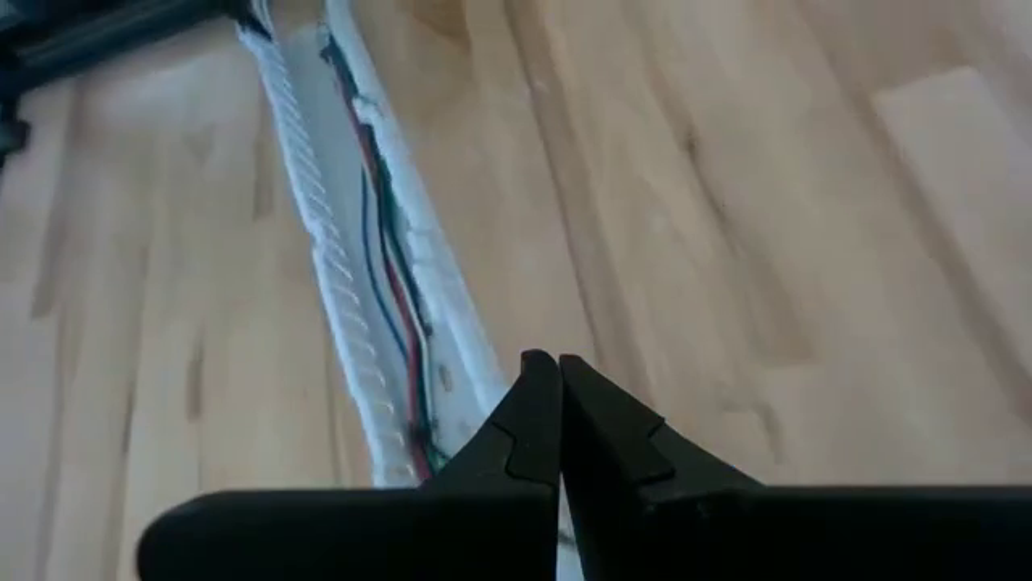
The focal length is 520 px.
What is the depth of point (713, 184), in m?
0.239
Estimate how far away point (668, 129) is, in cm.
25.4
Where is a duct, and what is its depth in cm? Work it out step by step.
Location: (331, 307)
Endpoints: (312, 248), (433, 212)
Size in the image = sqrt((433 - 312)**2 + (248 - 212)**2) = 126 px
Physical size ~ 7.1 cm
Depth = focal length * physical size / size in the image = 520 * 7.1 / 126 = 29.3 cm
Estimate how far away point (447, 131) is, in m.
0.289
